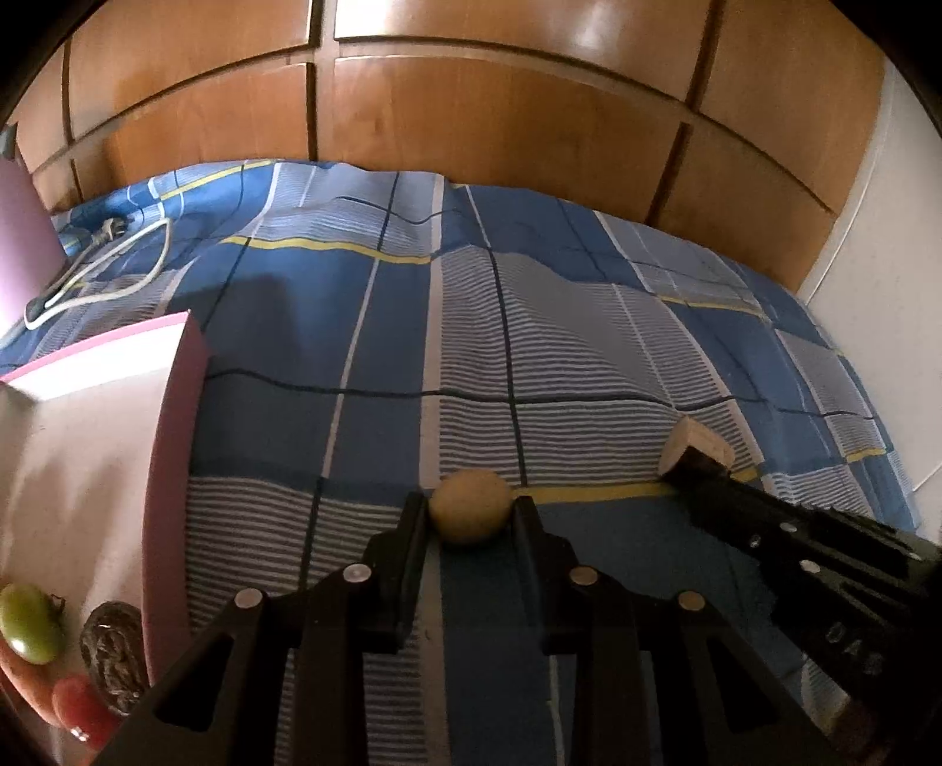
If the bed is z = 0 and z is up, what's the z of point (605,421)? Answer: Its height is 0.000 m.
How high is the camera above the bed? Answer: The camera is at 0.122 m.
